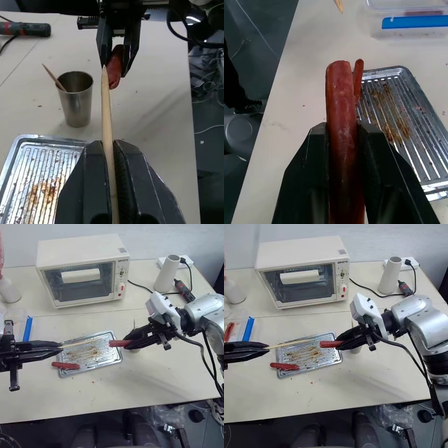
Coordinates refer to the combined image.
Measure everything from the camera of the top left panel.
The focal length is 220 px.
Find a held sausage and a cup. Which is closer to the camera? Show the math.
Held sausage: at (115, 67), depth ≈ 21.6 cm
Cup: at (76, 98), depth ≈ 33.9 cm
Depths: 21.6 < 33.9
Closer to the camera: held sausage
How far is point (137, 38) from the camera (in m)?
0.238
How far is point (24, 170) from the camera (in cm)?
32.1
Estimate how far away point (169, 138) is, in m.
0.354
